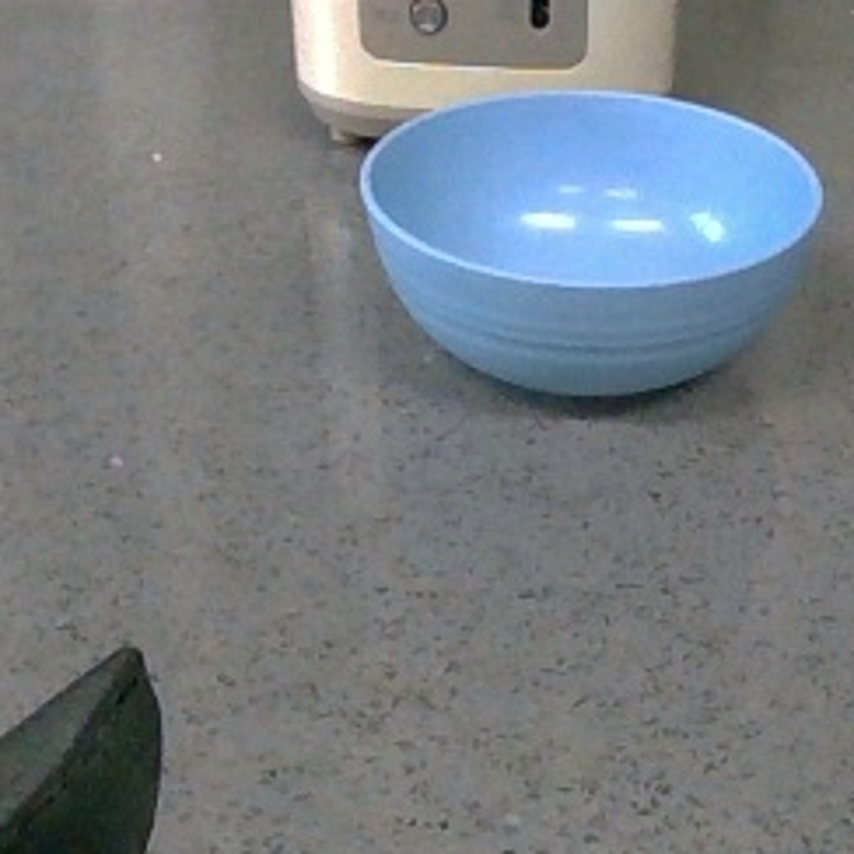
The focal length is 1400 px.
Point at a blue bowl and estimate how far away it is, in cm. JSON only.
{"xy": [579, 239], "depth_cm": 46.0}
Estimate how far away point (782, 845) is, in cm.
26.8
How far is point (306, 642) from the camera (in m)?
0.315
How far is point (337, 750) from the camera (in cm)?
28.6
